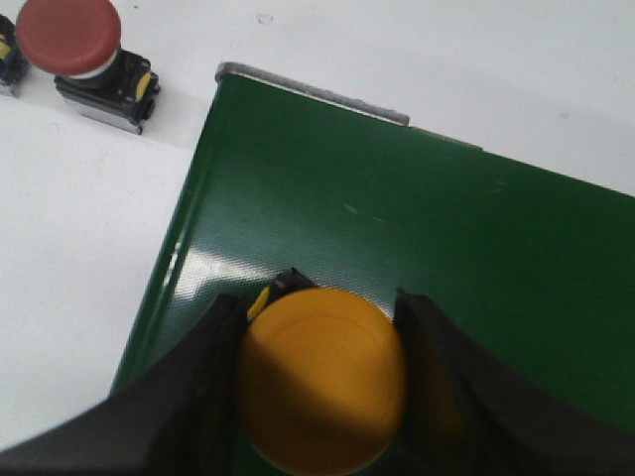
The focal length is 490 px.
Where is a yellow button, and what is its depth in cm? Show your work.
Location: (320, 384)
Opposite edges: (237, 382), (405, 382)
Apparent span = 405 − 237 = 168 px
Actual span ≈ 3.4 cm
Depth = focal length × actual span / apparent span = 490 × 3.4 / 168 = 9.9 cm
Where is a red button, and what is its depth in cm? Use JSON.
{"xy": [69, 37], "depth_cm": 18.8}
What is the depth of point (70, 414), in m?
0.23
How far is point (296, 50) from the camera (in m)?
0.28
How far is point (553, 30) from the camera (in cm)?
30.1
